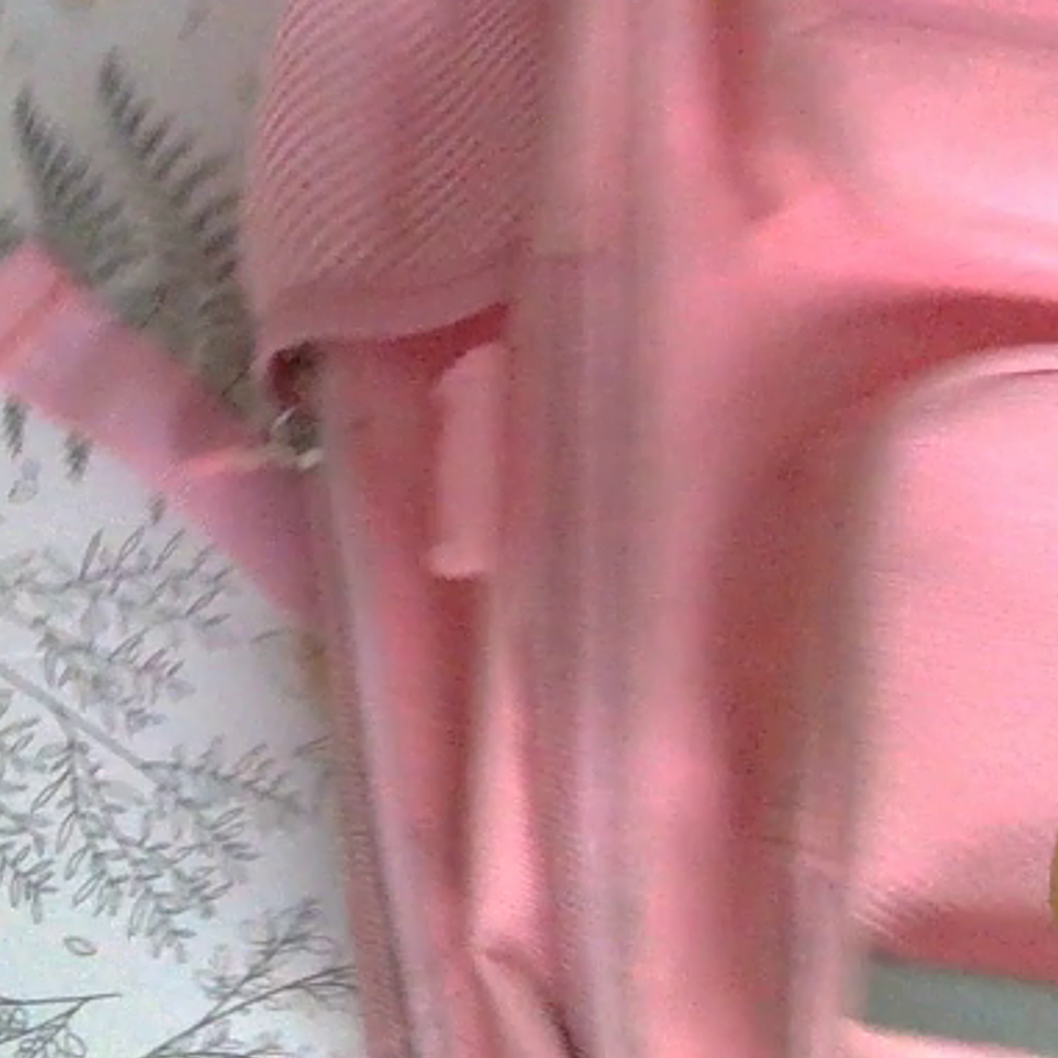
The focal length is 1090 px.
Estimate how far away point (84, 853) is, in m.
0.208
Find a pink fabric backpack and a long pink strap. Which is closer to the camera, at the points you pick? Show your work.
Pink fabric backpack: at (812, 231), depth: about 16.0 cm
Long pink strap: at (29, 329), depth: about 21.9 cm
Comparison: 16.0 < 21.9
Closer to the camera: pink fabric backpack
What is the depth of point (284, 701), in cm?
22.5
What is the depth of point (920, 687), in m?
0.147
